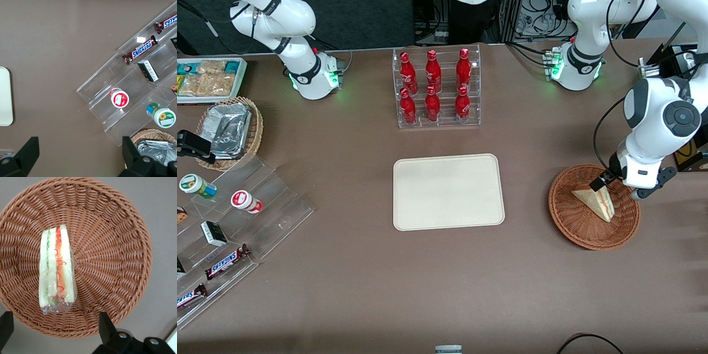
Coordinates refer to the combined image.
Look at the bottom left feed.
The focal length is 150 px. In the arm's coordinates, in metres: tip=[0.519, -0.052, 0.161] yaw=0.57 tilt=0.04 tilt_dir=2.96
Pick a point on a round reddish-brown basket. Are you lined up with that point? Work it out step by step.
Round reddish-brown basket: pixel (116, 231)
Where the gripper would land: (59, 301)
Gap right in the picture ≈ 0.105 m
Gap up in the picture ≈ 0.103 m
Picture right, in the arm's axes = (cos(yaw), sin(yaw)) = (cos(0.57), sin(0.57)) = (0.842, 0.540)
Picture up, in the arm's axes = (-sin(yaw), cos(yaw)) = (-0.540, 0.842)
Move = gap right · picture right + gap up · picture up = 0.105 · (0.842, 0.540) + 0.103 · (-0.540, 0.842) = (0.033, 0.143) m
Goal = tip + move = (0.519, -0.052) + (0.033, 0.143) = (0.552, 0.091) m
Distance to move = √(0.033² + 0.143²) = 0.147 m
Lined up (within 0.02 m)? 0.147 ≥ 0.02, so no
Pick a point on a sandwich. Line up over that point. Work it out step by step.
Sandwich: pixel (56, 273)
Where the gripper would land: (59, 301)
Gap right in the picture ≈ -0.005 m
Gap up in the picture ≈ 0.037 m
Picture right, in the arm's axes = (cos(yaw), sin(yaw)) = (cos(0.57), sin(0.57)) = (0.842, 0.540)
Picture up, in the arm's axes = (-sin(yaw), cos(yaw)) = (-0.540, 0.842)
Move = gap right · picture right + gap up · picture up = -0.005 · (0.842, 0.540) + 0.037 · (-0.540, 0.842) = (-0.024, 0.028) m
Goal = tip + move = (0.519, -0.052) + (-0.024, 0.028) = (0.495, -0.024) m
Distance to move = √((-0.024)² + 0.028²) = 0.037 m
Lined up already (within 0.02 m)? 0.037 ≥ 0.02, so no
